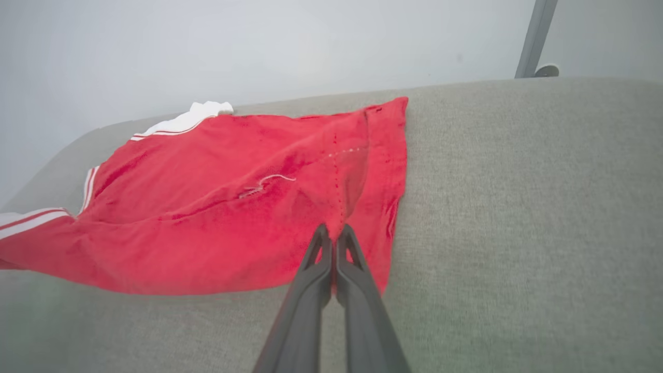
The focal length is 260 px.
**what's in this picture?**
A red garment with white trim is spread on a grey-green surface, with the tips of a dark gripper over its lower edge and a pale background behind.

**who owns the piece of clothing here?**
Can't tell who owns it from the photo.

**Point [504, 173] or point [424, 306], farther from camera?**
Point [504, 173]

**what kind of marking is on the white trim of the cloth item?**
The white trim has red stripes running along it.

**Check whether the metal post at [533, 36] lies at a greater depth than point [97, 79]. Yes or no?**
No

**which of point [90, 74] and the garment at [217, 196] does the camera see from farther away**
Point [90, 74]

